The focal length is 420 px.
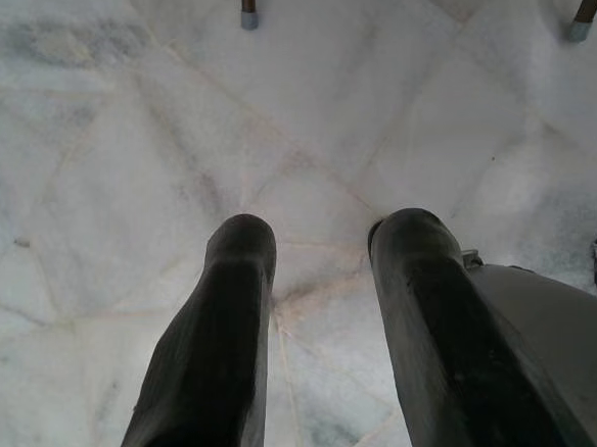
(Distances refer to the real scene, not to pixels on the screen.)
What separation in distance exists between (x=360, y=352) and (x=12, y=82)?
69.6cm

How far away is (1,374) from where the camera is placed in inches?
28.68

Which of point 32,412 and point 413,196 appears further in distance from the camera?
point 32,412

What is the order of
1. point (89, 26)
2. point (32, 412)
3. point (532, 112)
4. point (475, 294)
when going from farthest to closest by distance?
point (32, 412)
point (89, 26)
point (532, 112)
point (475, 294)

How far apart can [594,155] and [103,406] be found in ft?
2.705

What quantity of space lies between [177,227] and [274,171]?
0.174m

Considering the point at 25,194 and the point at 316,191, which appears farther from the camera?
the point at 25,194

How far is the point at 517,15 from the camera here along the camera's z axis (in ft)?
1.842

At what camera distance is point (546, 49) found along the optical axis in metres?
0.559

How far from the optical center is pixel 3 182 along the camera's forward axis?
69.7cm

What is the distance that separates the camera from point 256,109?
616 mm

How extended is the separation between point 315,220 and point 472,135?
246 mm

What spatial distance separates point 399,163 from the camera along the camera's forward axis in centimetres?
59.3

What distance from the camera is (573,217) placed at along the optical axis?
56.9 centimetres

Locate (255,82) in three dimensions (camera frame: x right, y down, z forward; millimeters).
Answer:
(-63, -206, 613)

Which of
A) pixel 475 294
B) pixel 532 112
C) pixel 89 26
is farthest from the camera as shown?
pixel 89 26

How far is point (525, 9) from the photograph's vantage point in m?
0.560

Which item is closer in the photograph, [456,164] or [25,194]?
[456,164]

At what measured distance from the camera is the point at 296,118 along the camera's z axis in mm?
609

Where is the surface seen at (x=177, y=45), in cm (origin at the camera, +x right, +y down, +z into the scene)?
(-18.1, -26.7, 62.8)

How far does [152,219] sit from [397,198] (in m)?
0.371

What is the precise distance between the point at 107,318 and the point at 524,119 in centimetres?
68.9

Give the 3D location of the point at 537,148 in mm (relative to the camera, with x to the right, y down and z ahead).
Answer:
(320, -101, 568)
